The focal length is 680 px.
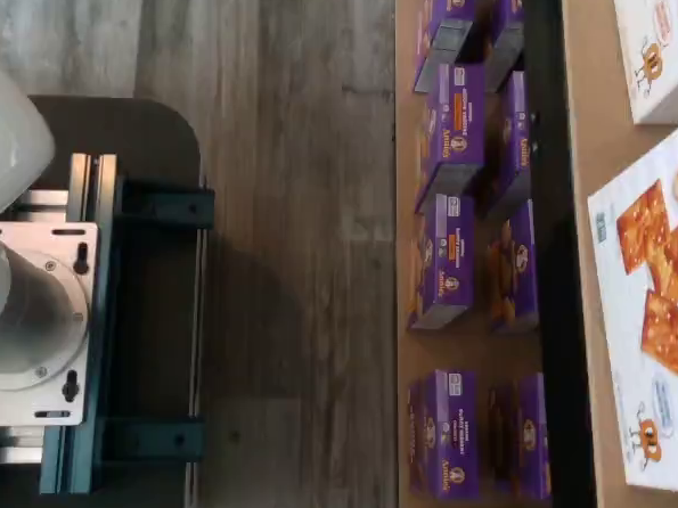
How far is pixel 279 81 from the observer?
118.7 centimetres

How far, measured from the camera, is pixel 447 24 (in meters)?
0.926

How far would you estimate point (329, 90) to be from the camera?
3.901ft

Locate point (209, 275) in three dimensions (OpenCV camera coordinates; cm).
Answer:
(-20.4, 3.3, 108.5)

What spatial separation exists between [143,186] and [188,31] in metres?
0.579

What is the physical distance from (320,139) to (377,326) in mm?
332

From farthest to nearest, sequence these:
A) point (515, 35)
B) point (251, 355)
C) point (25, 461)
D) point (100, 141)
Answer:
point (251, 355) > point (515, 35) > point (100, 141) > point (25, 461)

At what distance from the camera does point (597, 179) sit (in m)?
0.363

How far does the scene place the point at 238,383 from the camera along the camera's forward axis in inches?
40.93

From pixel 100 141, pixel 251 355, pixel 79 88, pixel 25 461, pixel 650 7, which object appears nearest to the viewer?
pixel 650 7

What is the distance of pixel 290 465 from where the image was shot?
1011mm

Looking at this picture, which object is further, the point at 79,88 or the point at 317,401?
the point at 79,88

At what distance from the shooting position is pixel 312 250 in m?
1.107

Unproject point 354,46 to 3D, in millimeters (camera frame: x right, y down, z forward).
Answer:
(28, -365, 1215)

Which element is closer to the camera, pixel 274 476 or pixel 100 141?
pixel 100 141

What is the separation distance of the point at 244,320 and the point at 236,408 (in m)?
0.133

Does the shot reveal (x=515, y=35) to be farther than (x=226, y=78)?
No

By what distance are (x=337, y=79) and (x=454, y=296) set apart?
0.541m

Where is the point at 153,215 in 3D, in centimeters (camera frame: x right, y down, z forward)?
(-19.1, -3.9, 71.1)

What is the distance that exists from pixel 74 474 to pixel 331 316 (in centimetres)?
51.9

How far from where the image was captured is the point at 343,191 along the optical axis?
3.736 feet

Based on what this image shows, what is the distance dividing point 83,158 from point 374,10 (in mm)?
709

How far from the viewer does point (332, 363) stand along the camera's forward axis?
1.057 metres
